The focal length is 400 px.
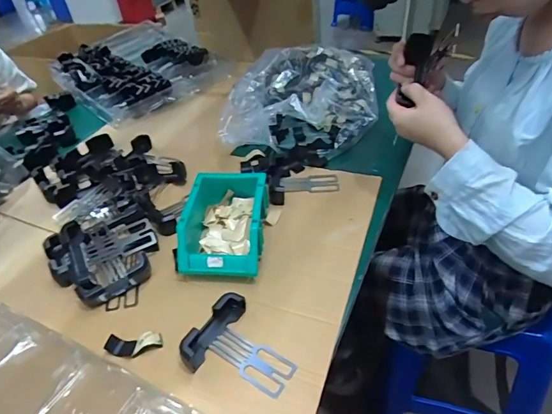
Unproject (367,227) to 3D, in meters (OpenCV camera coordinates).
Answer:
(0.131, 0.030, 0.589)

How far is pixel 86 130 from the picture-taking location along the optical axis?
108.0 cm

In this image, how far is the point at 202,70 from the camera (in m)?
1.072

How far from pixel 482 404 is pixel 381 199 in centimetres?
70.0

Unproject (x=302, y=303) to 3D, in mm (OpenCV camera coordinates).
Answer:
(32, 120, 504)

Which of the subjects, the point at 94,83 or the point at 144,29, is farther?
the point at 144,29

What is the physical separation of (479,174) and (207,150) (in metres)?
0.481

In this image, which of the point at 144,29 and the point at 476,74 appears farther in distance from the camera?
the point at 144,29

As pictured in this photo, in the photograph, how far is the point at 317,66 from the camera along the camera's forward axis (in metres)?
0.790

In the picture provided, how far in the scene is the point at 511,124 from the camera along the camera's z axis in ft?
1.764

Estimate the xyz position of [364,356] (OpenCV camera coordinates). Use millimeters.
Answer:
(232, 396, 1075)

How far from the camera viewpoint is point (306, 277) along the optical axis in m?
0.532

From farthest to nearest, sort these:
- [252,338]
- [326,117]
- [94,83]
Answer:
[94,83], [326,117], [252,338]

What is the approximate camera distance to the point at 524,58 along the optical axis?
1.784ft

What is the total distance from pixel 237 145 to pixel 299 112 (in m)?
0.144

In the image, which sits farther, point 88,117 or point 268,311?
point 88,117

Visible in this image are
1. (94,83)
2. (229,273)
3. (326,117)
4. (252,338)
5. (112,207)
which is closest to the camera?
(252,338)

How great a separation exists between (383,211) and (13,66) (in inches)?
43.56

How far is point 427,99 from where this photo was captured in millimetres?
523

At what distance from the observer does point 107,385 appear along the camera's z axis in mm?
422

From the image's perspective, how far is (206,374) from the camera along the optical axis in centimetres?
43.9

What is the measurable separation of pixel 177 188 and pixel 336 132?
30.6 cm

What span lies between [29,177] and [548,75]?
847 millimetres
